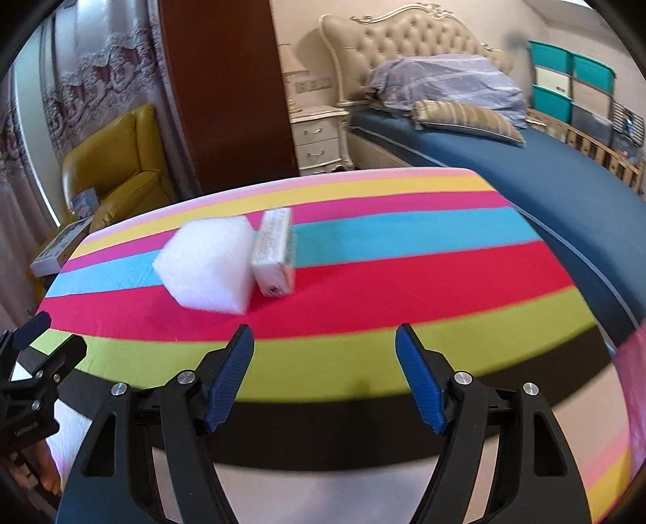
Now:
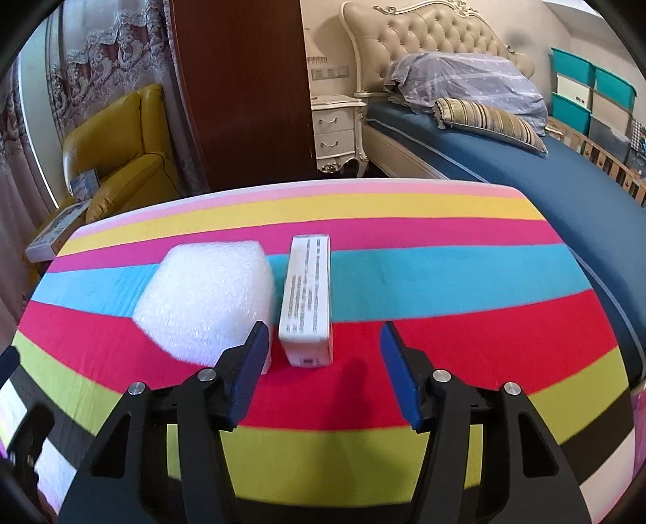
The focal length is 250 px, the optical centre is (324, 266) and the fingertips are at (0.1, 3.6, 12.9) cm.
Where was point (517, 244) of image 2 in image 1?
[460, 209]
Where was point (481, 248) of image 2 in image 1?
[427, 214]
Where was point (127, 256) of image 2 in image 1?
[134, 248]
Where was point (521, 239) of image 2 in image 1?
[467, 205]
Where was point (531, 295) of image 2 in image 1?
[471, 245]
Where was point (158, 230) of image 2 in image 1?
[160, 227]
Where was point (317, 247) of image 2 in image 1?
[281, 214]
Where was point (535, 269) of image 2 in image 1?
[480, 227]
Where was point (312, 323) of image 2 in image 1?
[273, 256]
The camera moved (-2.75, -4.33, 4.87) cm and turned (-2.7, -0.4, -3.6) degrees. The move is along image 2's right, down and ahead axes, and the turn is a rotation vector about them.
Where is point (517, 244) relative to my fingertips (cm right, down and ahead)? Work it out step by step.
Same point in image 1: (460, 209)
Lens distortion: too large to triangulate
Depth: about 18.7 cm
Right of the camera: about 18.5 cm
Down from the camera: about -2.1 cm
From the fingertips = (right, down, depth) - fingertips = (18.5, -2.1, 18.7) - (0.1, 3.6, 12.9) = (18.4, -5.7, 5.8) cm
Would the fingertips close on that exact spot? no
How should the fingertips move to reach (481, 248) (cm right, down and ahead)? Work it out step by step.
Same point in image 1: (427, 214)
Lens distortion: too large to triangulate
Depth: about 18.8 cm
Right of the camera: about 13.7 cm
Down from the camera: about -1.6 cm
From the fingertips = (right, down, depth) - fingertips = (13.7, -1.6, 18.8) - (0.1, 3.6, 12.9) = (13.6, -5.2, 5.9) cm
Would the fingertips close on that exact spot? no
